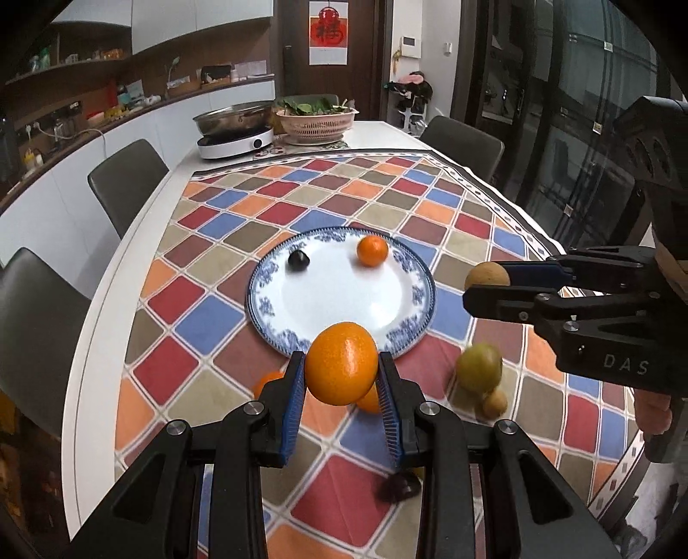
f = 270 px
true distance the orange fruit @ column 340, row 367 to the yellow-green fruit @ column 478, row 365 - 15.8 centimetres
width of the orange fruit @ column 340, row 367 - 3.1 centimetres
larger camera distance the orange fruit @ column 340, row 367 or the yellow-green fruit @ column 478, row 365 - the yellow-green fruit
